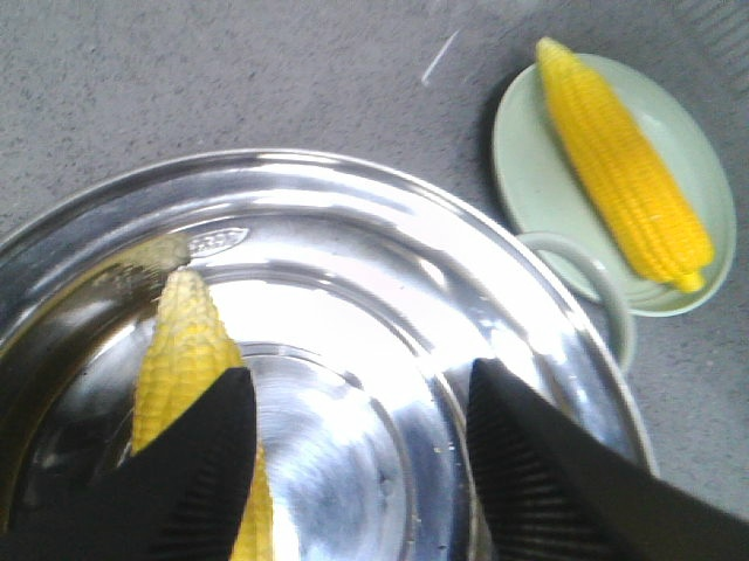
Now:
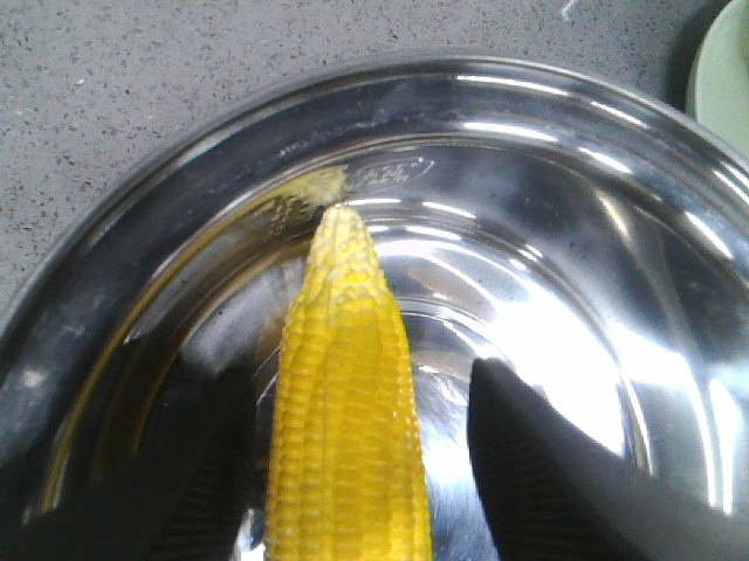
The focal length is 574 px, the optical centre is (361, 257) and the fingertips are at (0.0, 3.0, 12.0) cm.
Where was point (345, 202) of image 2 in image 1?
[187, 266]
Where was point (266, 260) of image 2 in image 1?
[128, 319]
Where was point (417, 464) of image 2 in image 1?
[257, 480]
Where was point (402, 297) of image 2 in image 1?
[247, 343]
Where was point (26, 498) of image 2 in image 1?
out of view
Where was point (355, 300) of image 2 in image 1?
[195, 348]
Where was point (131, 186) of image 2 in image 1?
out of view
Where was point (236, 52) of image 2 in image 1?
[96, 141]
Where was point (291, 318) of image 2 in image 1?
[141, 369]
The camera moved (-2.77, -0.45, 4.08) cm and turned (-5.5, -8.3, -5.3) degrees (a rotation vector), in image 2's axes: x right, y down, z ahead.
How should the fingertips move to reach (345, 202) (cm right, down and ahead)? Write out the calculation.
Match in image 1: (187, 266)
Lens distortion: small
With the camera's turn undone = (187, 266) rotated by (5.5, 8.3, 5.3) degrees = (276, 199)
Disparity in x = 276 - 345 = -69 px
Pixels from centre = 276 - 361 = -85 px
Depth = (focal length · move right - pixels from centre · move ahead) / disparity = (574 · (-2.77) - (-85) · 4.08) / (-69) = (-1589.98 - (-346.8)) / (-69) = -1243.18 / (-69) = 18.0 cm
Right of the camera = (x - centre x) · depth / focal length = (345 - 361) · 18.0 / 574 = -0.5 cm
Down from the camera = (y - centre y) · depth / focal length = (202 - 257) · 18.0 / 574 = -1.7 cm
Offset = (right, down, depth) - fingertips = (-0.5, -1.7, 18.0) - (0.0, 3.0, 12.0) = (-0.5, -4.7, 6.0) cm
If I closed now, would that point be between the fingertips? no
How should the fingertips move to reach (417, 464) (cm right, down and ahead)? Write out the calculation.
Match in image 1: (257, 480)
Lens distortion: small
With the camera's turn undone = (257, 480) rotated by (5.5, 8.3, 5.3) degrees = (326, 409)
Disparity in x = 326 - 417 = -91 px
Pixels from centre = 326 - 361 = -35 px
Depth = (focal length · move right - pixels from centre · move ahead) / disparity = (574 · (-2.77) - (-35) · 4.08) / (-91) = (-1589.98 - (-142.8)) / (-91) = -1447.18 / (-91) = 15.9 cm
Right of the camera = (x - centre x) · depth / focal length = (417 - 361) · 15.9 / 574 = 1.6 cm
Down from the camera = (y - centre y) · depth / focal length = (464 - 257) · 15.9 / 574 = 5.7 cm
Offset = (right, down, depth) - fingertips = (1.6, 5.7, 15.9) - (0.0, 3.0, 12.0) = (1.6, 2.7, 3.9) cm
If I closed now, would that point be between the fingertips? no
